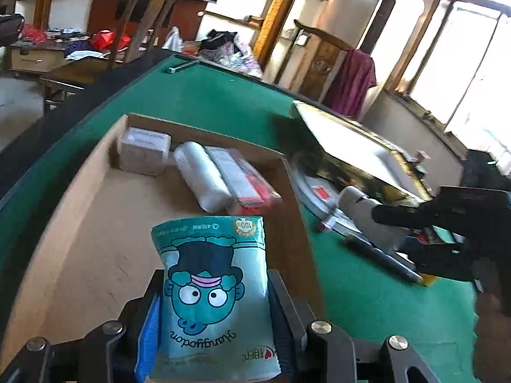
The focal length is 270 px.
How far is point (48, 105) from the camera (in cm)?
105.9
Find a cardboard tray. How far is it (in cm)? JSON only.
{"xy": [96, 259], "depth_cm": 19.0}
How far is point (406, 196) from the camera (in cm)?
39.5
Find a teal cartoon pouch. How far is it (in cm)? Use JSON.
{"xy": [216, 331], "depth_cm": 8.9}
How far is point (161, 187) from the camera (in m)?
0.266
